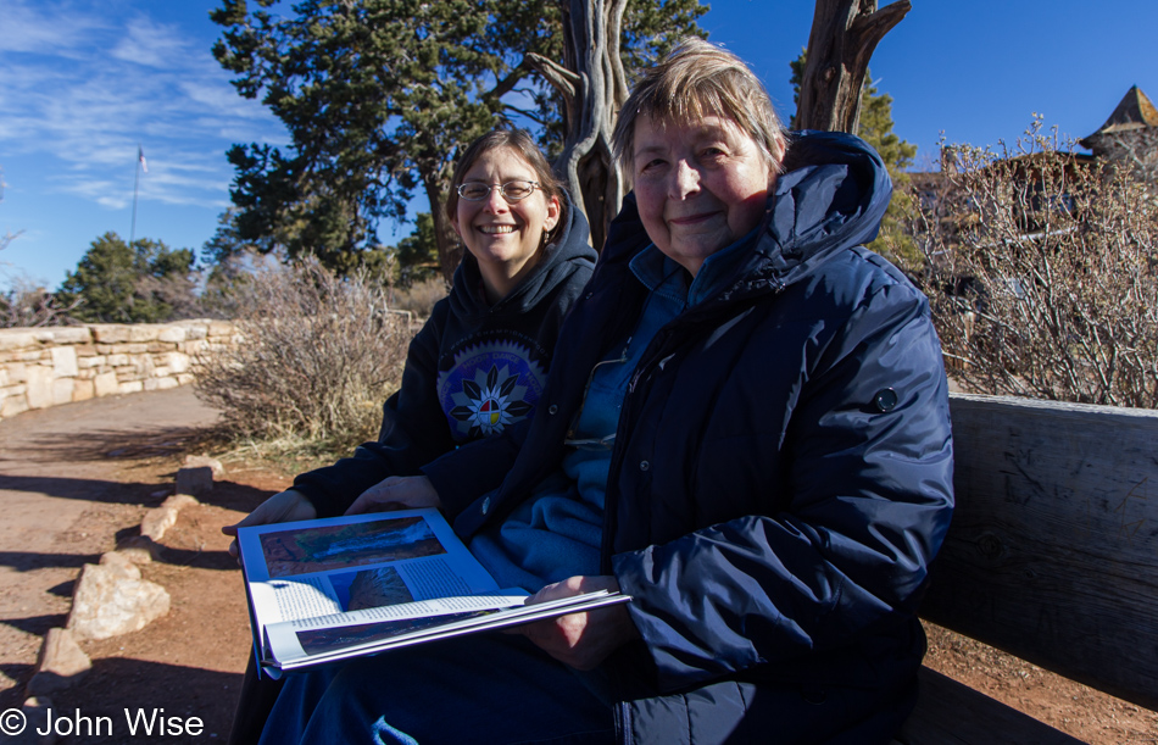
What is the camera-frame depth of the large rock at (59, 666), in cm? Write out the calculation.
Opposite edges: (52, 628), (51, 694)
Real span parallel to the image plane ≈ 24.4 cm
Span in the image = √((52 − 51)² + (694 − 628)²) = 66 px
Focal length ≈ 730 px
Depth = focal length × real span / span in the image = 730 × 24.4 / 66 = 269.9 cm
